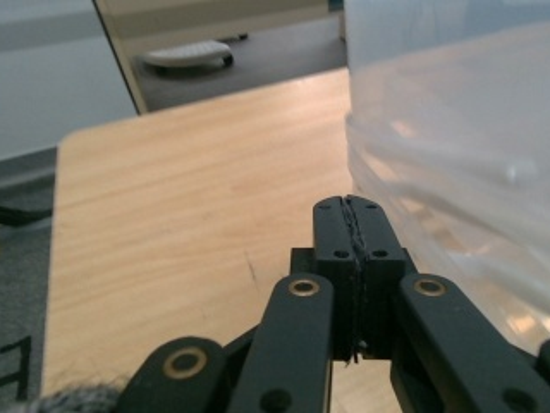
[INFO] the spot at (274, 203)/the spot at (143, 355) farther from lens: the spot at (274, 203)
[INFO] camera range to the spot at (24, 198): 1330 mm
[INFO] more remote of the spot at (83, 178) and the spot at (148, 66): the spot at (148, 66)
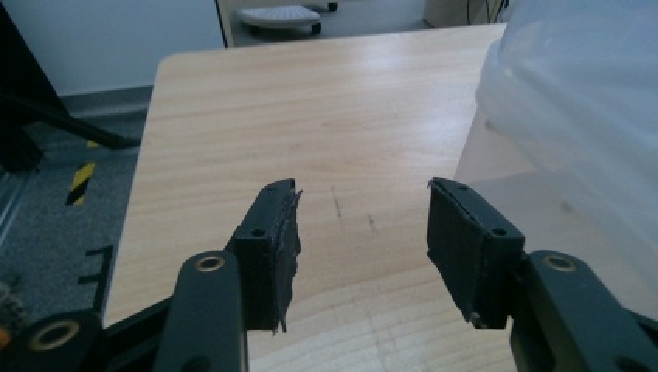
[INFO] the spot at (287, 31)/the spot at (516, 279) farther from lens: the spot at (287, 31)
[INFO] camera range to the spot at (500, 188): 187 mm
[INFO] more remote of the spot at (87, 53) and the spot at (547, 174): the spot at (87, 53)
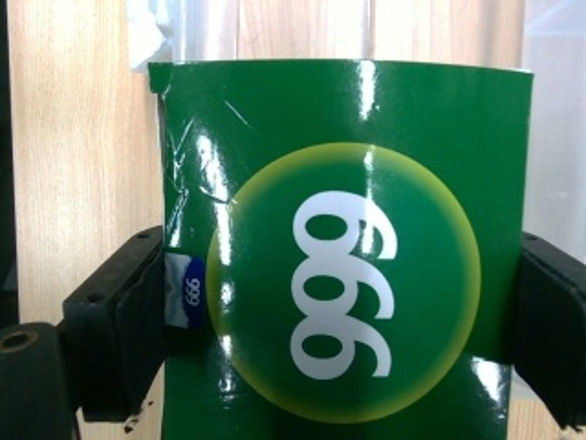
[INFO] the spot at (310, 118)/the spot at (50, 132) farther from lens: the spot at (50, 132)
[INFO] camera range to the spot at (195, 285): 81 mm
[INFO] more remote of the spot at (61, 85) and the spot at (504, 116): the spot at (61, 85)
